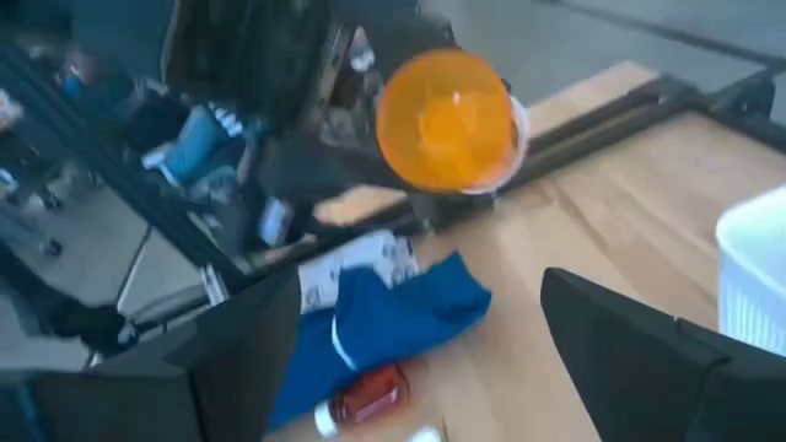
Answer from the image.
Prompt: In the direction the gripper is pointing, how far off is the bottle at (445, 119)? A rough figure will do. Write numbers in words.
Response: three centimetres

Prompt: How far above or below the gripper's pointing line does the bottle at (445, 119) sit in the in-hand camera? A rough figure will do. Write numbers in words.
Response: up four centimetres

